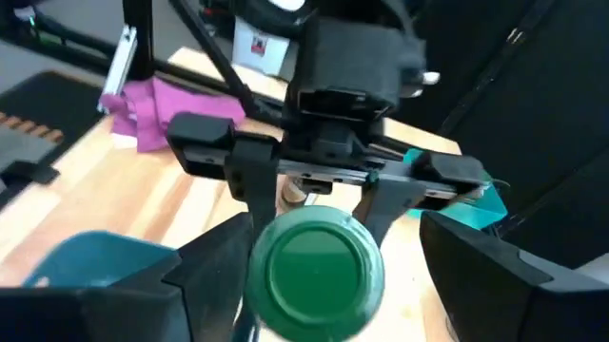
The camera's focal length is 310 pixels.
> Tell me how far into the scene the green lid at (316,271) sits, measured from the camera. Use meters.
The depth is 0.101 m.
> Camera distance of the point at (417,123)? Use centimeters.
Somewhere near 137.7 cm.
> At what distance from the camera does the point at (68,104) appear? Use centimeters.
142.7 cm from the camera.
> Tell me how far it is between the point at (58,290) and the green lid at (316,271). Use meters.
I'd say 0.076 m.
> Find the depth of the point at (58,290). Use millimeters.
Roughly 36 mm.
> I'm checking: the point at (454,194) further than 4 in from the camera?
Yes
